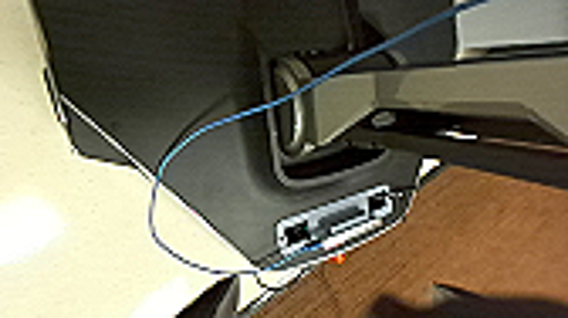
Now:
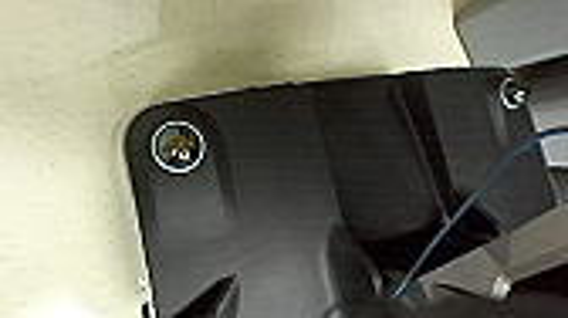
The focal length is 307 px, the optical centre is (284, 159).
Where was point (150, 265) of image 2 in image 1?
[42, 22]
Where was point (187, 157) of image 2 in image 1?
out of view
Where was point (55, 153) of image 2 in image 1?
out of view
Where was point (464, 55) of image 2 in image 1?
out of view
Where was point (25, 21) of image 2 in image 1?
out of view
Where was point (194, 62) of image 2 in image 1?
out of view
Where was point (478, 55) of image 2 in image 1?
out of view
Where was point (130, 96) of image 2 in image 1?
out of view
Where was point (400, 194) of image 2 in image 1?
[310, 14]
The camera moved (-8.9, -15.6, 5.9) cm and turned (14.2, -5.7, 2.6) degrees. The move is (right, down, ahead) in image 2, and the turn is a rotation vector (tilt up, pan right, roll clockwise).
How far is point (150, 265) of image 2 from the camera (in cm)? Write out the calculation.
Match in image 1: (42, 22)
Lens distortion: small
With the camera's turn undone = (42, 22) rotated by (-14.2, 5.7, -2.6) degrees = (98, 120)
Parallax in y = 120 − 265 = -145 px
Pixels from centre = 120 − 159 = -39 px
Depth = (focal length × move down − pixels from centre × move ahead) ÷ parallax = (307 × (-15.6) − (-39) × 5.9) ÷ (-145) = (-4789.2 − (-230.1)) ÷ (-145) = -4559.1 ÷ (-145) = 31.4 cm
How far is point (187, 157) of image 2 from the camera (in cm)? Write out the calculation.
Match in image 1: out of view, so can't triangulate
Depth by eye ≈ 32.6 cm
